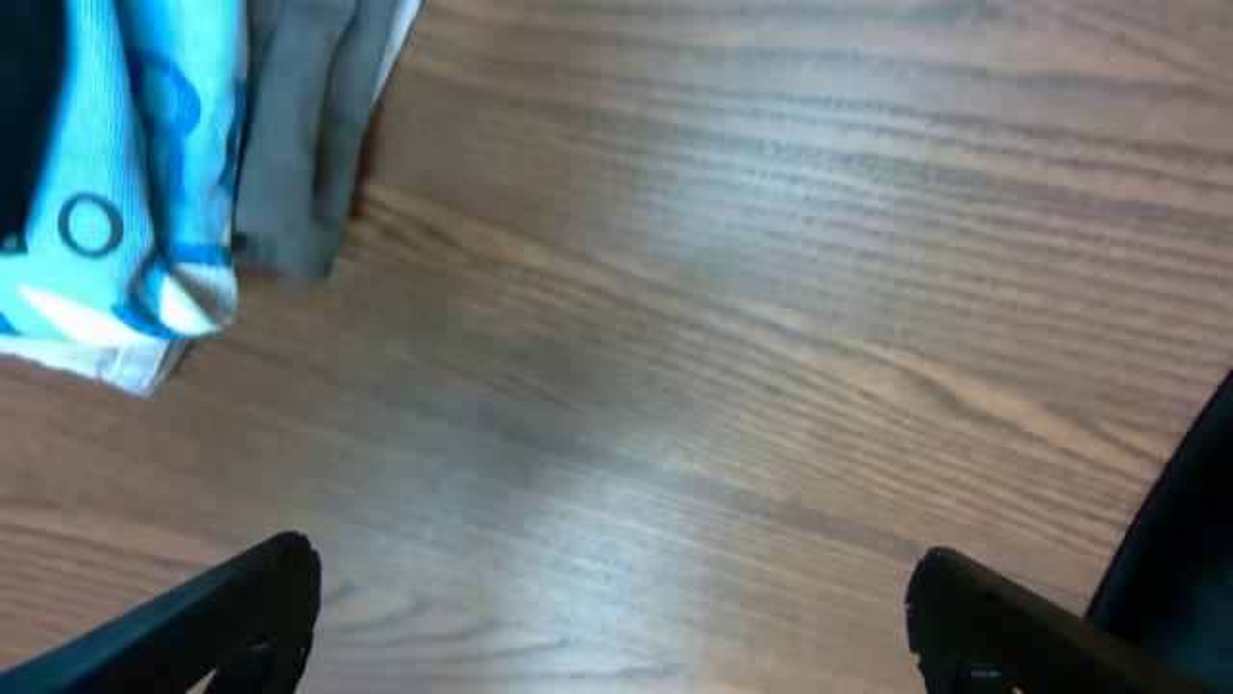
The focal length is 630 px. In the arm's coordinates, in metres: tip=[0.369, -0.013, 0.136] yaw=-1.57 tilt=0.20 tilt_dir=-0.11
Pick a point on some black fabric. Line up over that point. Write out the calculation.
Black fabric: pixel (1162, 604)
Spot straight below the gripper: (608, 343)
Offset right in the image ≈ 0.234 m
Offset up in the image ≈ -0.110 m
Image right, in the arm's axes = (cos(yaw), sin(yaw)) = (cos(-1.57), sin(-1.57)) = (0.001, -1.000)
Image up, in the arm's axes = (-sin(yaw), cos(yaw)) = (1.000, 0.001)
Move = offset right × image right + offset up × image up = 0.234 × (0.001, -1.000) + (-0.110) × (1.000, 0.001) = (-0.110, -0.234) m
Goal = tip + move = (0.369, -0.013) + (-0.110, -0.234) = (0.259, -0.247) m
Distance to move = √((-0.110)² + (-0.234)²) = 0.259 m
Lined up before moving (within 0.02 m)? 0.259 ≥ 0.02, so no
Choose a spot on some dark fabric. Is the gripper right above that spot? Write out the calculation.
Dark fabric: pixel (314, 37)
Spot straight below the gripper: (608, 343)
Offset right in the image ≈ -0.077 m
Offset up in the image ≈ 0.093 m
Image right, in the arm's axes = (cos(yaw), sin(yaw)) = (cos(-1.57), sin(-1.57)) = (0.001, -1.000)
Image up, in the arm's axes = (-sin(yaw), cos(yaw)) = (1.000, 0.001)
Move = offset right × image right + offset up × image up = -0.077 × (0.001, -1.000) + 0.093 × (1.000, 0.001) = (0.093, 0.077) m
Goal = tip + move = (0.369, -0.013) + (0.093, 0.077) = (0.462, 0.064) m
Distance to move = √(0.093² + 0.077²) = 0.121 m
Lined up (within 0.02 m)? 0.121 ≥ 0.02, so no
